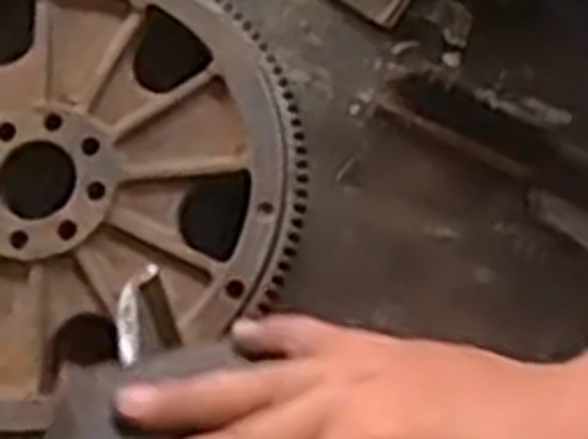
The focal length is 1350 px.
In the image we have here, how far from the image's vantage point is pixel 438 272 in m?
0.825

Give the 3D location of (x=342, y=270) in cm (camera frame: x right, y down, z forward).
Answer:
(3.0, 3.1, 83.2)

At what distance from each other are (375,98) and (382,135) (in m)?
0.025

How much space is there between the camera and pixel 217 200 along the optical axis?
2.679 ft

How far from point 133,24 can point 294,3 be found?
0.105 m

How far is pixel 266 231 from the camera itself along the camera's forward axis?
79.7 cm

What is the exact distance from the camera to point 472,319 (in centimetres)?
81.9

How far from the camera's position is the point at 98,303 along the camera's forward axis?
810 millimetres

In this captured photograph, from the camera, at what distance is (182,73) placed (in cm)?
83.5

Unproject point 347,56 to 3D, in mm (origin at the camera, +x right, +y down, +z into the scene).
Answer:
(34, -104, 864)

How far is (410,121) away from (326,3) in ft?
0.339

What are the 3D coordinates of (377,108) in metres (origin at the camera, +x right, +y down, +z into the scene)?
(0.052, -0.070, 0.843)

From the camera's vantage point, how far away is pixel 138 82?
0.838m

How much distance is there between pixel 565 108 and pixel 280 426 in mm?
440

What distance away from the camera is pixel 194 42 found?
0.834 meters

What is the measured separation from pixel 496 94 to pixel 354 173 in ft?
0.333

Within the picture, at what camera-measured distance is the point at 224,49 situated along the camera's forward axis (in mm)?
830
